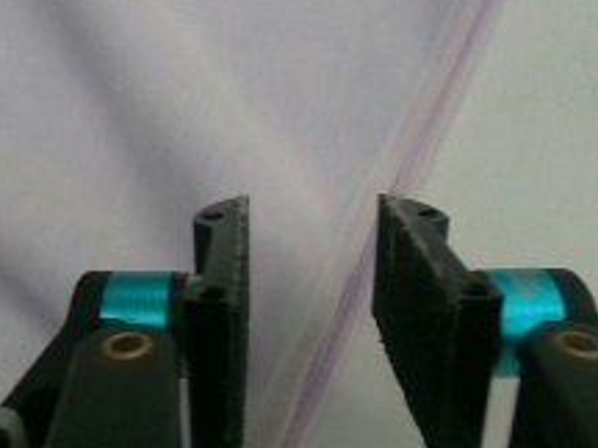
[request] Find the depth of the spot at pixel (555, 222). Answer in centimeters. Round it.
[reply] I'd estimate 15 cm.
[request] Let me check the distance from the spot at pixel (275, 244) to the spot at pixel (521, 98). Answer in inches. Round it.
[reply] Best guess: 3 in.
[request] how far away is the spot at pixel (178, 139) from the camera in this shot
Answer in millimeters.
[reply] It's 172 mm away.
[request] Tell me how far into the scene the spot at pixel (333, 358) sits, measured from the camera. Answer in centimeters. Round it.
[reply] About 14 cm from the camera.
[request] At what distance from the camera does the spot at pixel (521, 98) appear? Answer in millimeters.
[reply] 174 mm from the camera.
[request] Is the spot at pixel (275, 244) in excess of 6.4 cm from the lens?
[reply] yes
